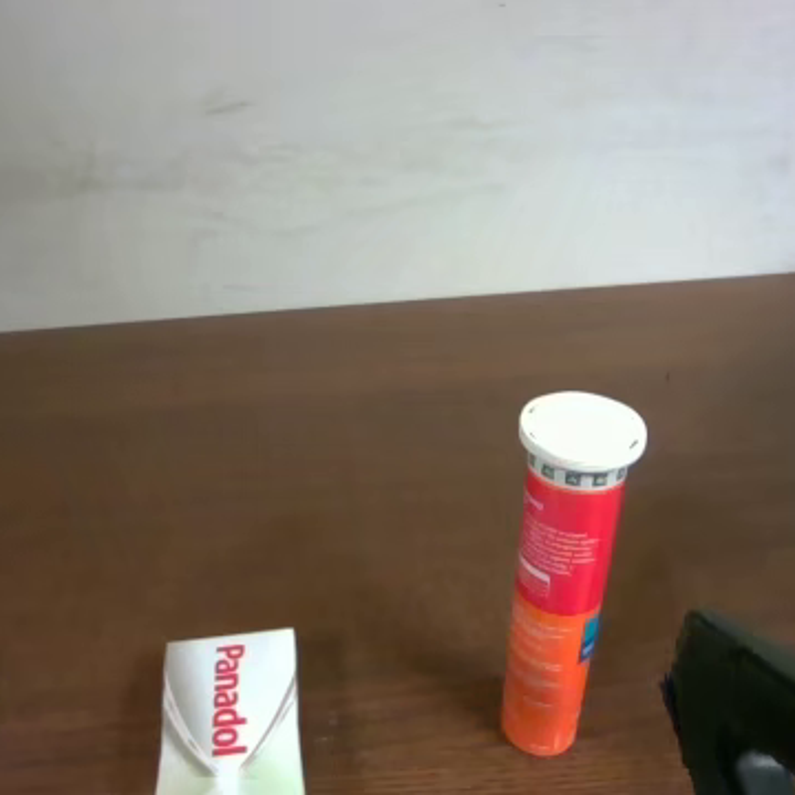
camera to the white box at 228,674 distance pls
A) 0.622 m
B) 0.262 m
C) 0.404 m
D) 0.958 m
B) 0.262 m
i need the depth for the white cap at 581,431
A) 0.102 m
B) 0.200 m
B) 0.200 m
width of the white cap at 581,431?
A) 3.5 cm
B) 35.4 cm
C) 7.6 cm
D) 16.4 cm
A) 3.5 cm
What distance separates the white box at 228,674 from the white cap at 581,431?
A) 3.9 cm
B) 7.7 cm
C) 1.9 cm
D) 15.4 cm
D) 15.4 cm
